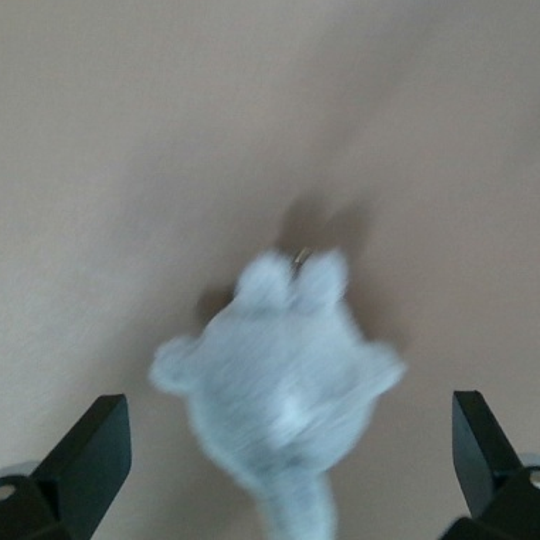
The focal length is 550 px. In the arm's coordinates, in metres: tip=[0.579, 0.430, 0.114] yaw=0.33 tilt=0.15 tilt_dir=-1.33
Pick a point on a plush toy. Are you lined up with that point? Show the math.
Plush toy: at (282, 380)
Where the gripper would land: (303, 293)
Error right in the picture: about -0.007 m
Error up in the picture: about -0.023 m
Picture right, in the arm's axes = (cos(yaw), sin(yaw)) = (cos(0.33), sin(0.33)) = (0.946, 0.324)
Picture up, in the arm's axes = (-sin(yaw), cos(yaw)) = (-0.324, 0.946)
Move = error right * picture right + error up * picture up = -0.007 * (0.946, 0.324) + (-0.023) * (-0.324, 0.946) = (0.001, -0.024) m
Goal = tip + move = (0.579, 0.430) + (0.001, -0.024) = (0.580, 0.406) m
Distance to move = sqrt(0.001^2 + (-0.024)^2) = 0.024 m
Lined up (within 0.02 m)? 0.024 >= 0.02, so no
